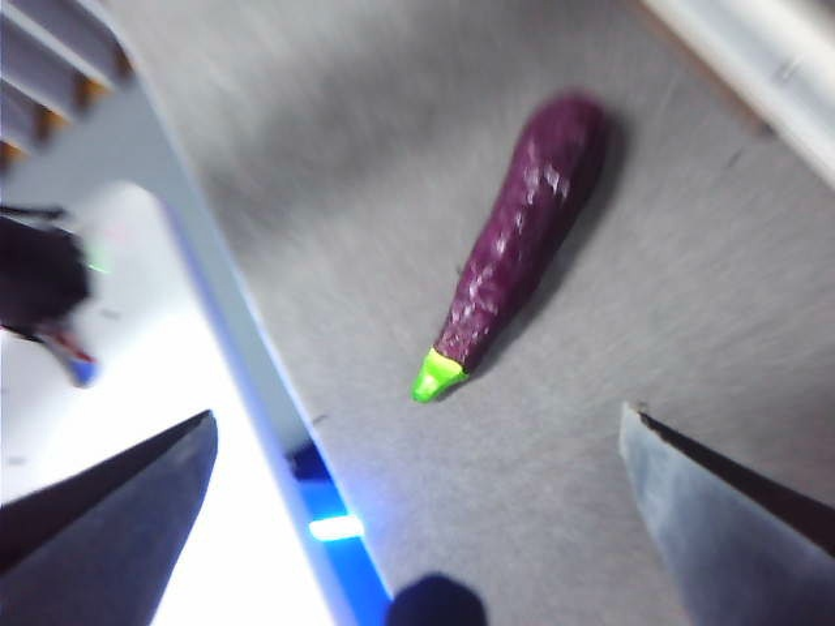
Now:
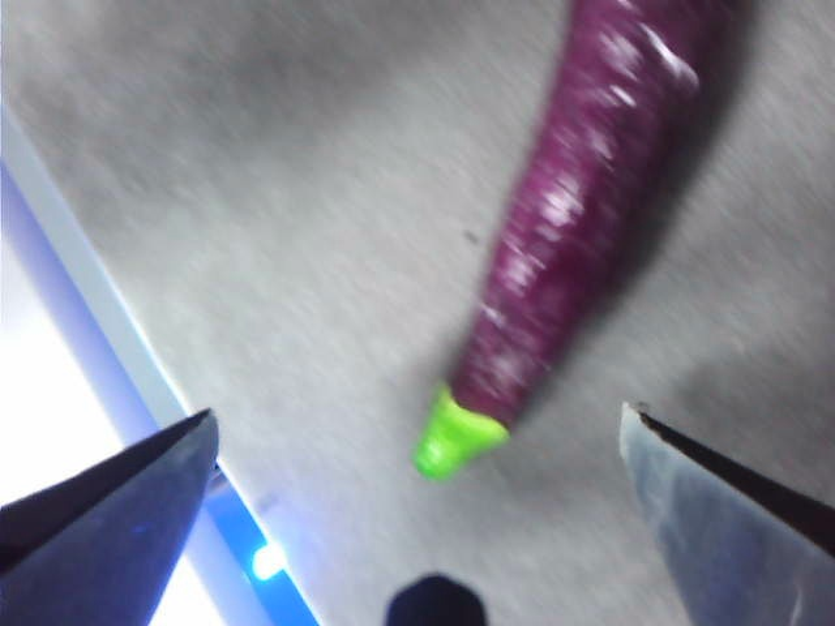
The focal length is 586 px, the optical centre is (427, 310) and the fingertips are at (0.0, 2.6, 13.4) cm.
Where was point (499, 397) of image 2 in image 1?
[462, 350]
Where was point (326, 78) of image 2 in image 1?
[374, 153]
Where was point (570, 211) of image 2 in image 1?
[504, 251]
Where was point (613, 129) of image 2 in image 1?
[526, 213]
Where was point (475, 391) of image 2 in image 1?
[449, 346]
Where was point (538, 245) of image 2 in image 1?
[488, 268]
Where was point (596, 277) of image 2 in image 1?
[519, 288]
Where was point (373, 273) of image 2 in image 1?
[399, 286]
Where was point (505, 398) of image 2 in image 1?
[466, 351]
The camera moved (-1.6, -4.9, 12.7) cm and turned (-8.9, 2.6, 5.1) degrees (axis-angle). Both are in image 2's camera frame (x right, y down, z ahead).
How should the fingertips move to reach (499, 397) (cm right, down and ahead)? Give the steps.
Match in image 1: (462, 350)
Lens distortion: small
Without the rotation = (462, 350) rotated by (8.9, -2.6, -5.1) degrees = (435, 257)
Disparity in y = 257 - 397 = -140 px
Pixels from centre = 257 - 310 = -53 px
Depth = (focal length × move down - pixels from centre × move ahead) / disparity = (586 × (-4.9) - (-53) × 12.7) / (-140) = (-2871.4 - (-673.1)) / (-140) = -2198.3 / (-140) = 15.7 cm
Right of the camera = (x - centre x) × depth / focal length = (499 - 427) × 15.7 / 586 = 1.9 cm
Down from the camera = (y - centre y) × depth / focal length = (397 - 310) × 15.7 / 586 = 2.3 cm
Offset = (right, down, depth) - fingertips = (1.9, 2.3, 15.7) - (0.0, 2.6, 13.4) = (1.9, -0.3, 2.3) cm
Is that point where the fingertips would close? no
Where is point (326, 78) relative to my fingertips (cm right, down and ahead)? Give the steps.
Match in image 1: (374, 153)
Lens distortion: too large to triangulate
Depth ≈ 19.7 cm
Right of the camera = (x - centre x) × depth / focal length = (326 - 427) × 19.7 / 586 = -3.4 cm
Down from the camera = (y - centre y) × depth / focal length = (78 - 310) × 19.7 / 586 = -7.8 cm
Offset = (right, down, depth) - fingertips = (-3.4, -7.8, 19.7) - (0.0, 2.6, 13.4) = (-3.4, -10.4, 6.3) cm
Is that point where the fingertips would close? no
